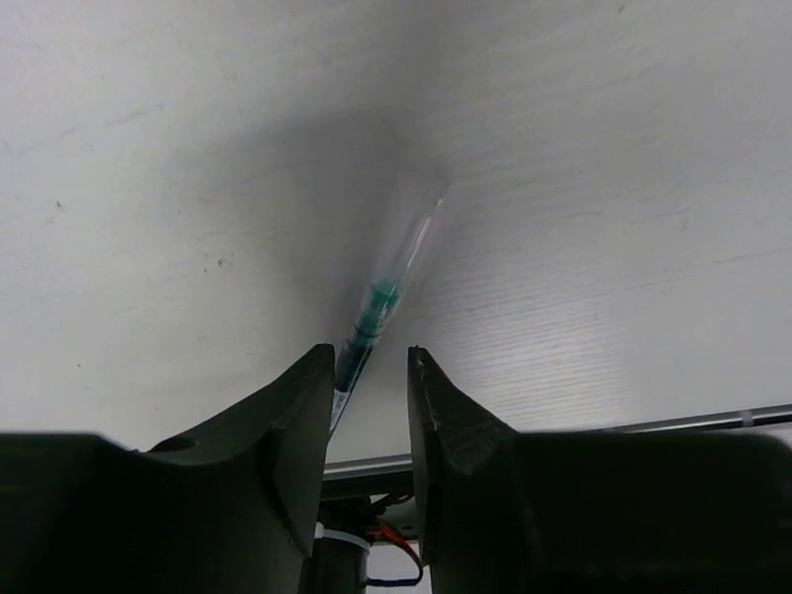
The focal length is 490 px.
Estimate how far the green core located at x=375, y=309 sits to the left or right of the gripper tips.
right 2 mm
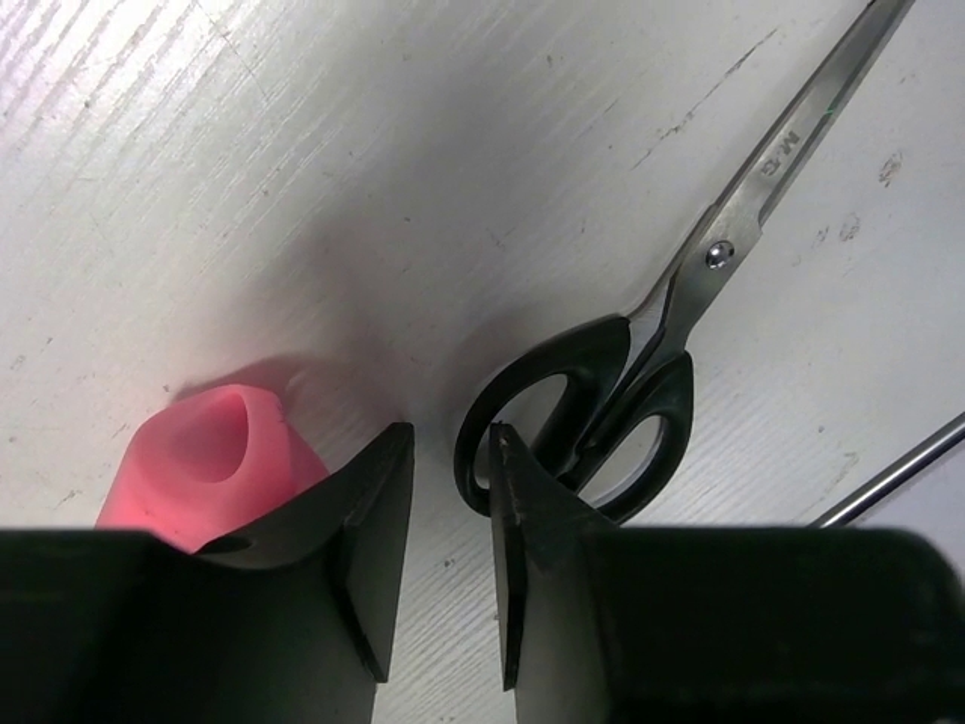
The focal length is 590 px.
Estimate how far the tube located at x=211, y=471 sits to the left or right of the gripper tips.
left 49 mm
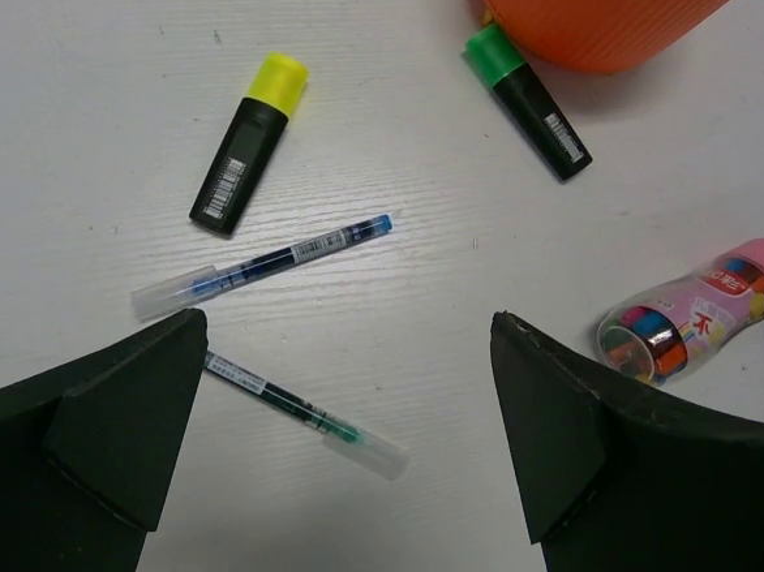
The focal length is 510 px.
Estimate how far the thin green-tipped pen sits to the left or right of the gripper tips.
left 26 mm
